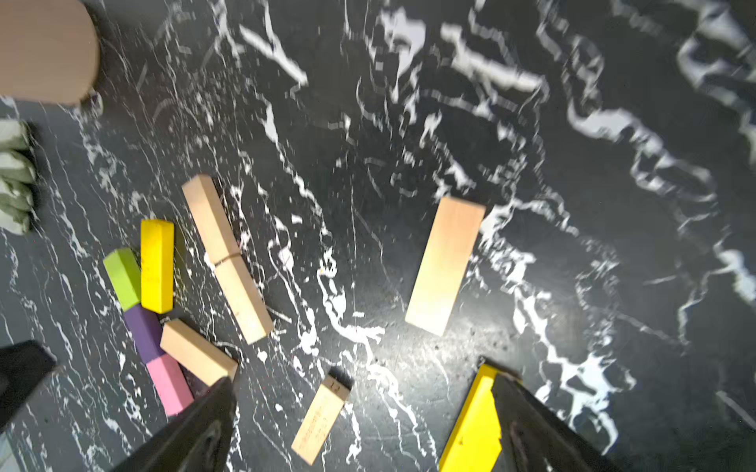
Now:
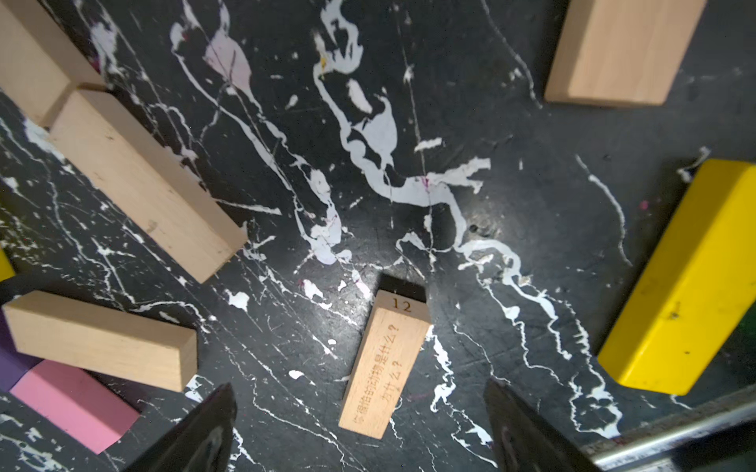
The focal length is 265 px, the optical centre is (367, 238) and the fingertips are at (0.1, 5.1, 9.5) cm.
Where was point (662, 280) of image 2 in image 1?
[461, 421]
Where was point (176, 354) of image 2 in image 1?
[225, 373]
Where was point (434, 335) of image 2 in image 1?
[352, 411]
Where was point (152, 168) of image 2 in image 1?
[244, 290]
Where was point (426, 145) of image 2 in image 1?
[357, 314]
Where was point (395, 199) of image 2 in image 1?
[341, 334]
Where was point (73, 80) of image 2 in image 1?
[229, 253]
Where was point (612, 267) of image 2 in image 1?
[444, 405]
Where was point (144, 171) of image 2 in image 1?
[241, 290]
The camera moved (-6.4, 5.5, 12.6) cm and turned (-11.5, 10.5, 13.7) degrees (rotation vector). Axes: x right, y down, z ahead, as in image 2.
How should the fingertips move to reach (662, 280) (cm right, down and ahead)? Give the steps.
Match in image 1: (461, 421)
Lens distortion: small
With the camera's turn undone = (461, 421) rotated by (11.5, -10.5, -13.7) degrees = (432, 327)
Shift in x = 432 - 662 = -230 px
Pixels from centre = 432 - 367 = 65 px
Depth = (focal length × move right - pixels from centre × move ahead) / shift = (265 × (-6.4) - 65 × 12.6) / (-230) = (-1696 - 819) / (-230) = -2515 / (-230) = 10.9 cm
Right of the camera ≈ 12.2 cm
Down from the camera ≈ 1.6 cm
From the fingertips = (right, down, depth) - fingertips = (12.2, 1.6, 10.9) - (0.1, 5.1, 9.5) = (12.1, -3.5, 1.4) cm
Between the fingers? no
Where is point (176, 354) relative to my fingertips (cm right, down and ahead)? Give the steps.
Match in image 1: (225, 373)
Lens distortion: small, but non-square pixels can throw off triangulation
Estimated depth ≈ 13.7 cm
Right of the camera ≈ -9.9 cm
Down from the camera ≈ 5.6 cm
From the fingertips = (right, down, depth) - fingertips = (-9.9, 5.6, 13.7) - (0.1, 5.1, 9.5) = (-10.0, 0.5, 4.2) cm
Between the fingers? no
